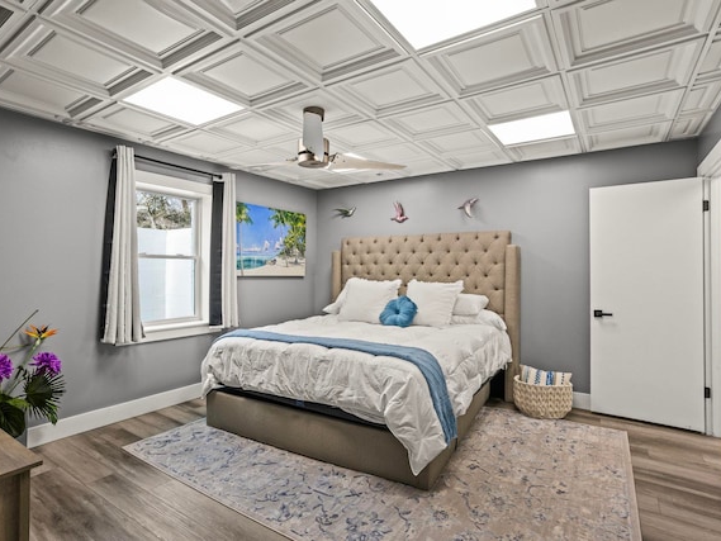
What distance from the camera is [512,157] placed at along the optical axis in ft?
13.5

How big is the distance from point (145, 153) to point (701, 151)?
4750mm

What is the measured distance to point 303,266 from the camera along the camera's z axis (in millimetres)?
5479

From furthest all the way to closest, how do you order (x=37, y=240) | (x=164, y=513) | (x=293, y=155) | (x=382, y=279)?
(x=382, y=279) > (x=293, y=155) > (x=37, y=240) > (x=164, y=513)

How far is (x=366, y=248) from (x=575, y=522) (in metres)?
3.59

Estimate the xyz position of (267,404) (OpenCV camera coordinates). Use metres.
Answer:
(-0.69, 1.00, 3.03)

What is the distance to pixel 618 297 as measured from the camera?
369cm

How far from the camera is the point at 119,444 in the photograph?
3019 mm

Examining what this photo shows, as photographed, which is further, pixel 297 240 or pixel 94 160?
pixel 297 240

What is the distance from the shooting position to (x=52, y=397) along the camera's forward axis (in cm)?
281

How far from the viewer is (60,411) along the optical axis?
3128 millimetres

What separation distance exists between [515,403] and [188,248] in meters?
3.61

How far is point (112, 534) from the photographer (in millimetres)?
1993

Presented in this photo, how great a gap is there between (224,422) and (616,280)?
11.7ft

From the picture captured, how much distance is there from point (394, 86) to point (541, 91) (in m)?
0.94

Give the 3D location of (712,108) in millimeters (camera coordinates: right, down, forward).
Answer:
(2432, -1122, 2916)

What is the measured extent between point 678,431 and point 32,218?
532cm

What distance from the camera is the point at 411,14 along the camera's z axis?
6.17 feet

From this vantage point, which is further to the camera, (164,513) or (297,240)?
(297,240)

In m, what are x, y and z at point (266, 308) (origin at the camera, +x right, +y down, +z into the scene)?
(-1.14, 0.46, 4.94)

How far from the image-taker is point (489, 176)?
176 inches

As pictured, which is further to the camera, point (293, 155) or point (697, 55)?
point (293, 155)

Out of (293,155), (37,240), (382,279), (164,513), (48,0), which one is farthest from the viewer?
(382,279)
